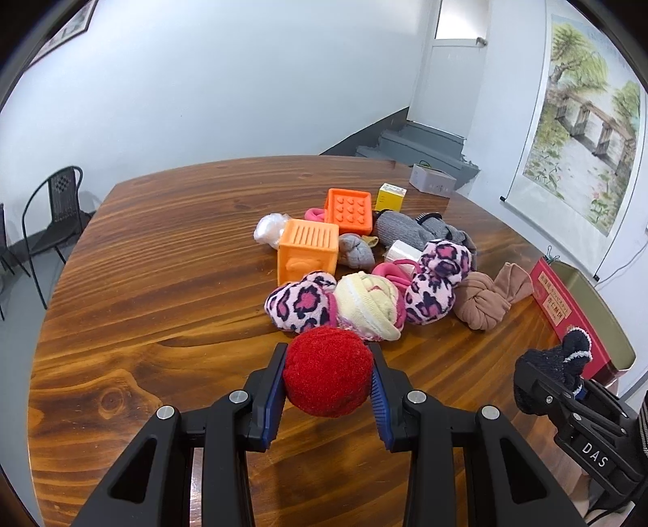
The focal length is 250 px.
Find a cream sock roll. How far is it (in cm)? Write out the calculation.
Location: (369, 306)
Opposite edges: (337, 307), (397, 305)
Size in pixels = √((397 - 337)² + (307 - 305)²) = 60 px
Real size ≈ 4.7 cm
Depth = focal length · real size / size in pixels = 250 · 4.7 / 60 = 19.6 cm
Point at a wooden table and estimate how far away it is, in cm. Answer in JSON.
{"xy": [170, 283], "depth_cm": 23.1}
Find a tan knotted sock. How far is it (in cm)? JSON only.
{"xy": [484, 304], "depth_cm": 21.8}
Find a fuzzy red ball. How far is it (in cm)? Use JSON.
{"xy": [327, 371], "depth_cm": 9.1}
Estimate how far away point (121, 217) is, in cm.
32.5
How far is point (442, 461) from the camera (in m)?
0.05
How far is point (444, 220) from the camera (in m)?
0.47
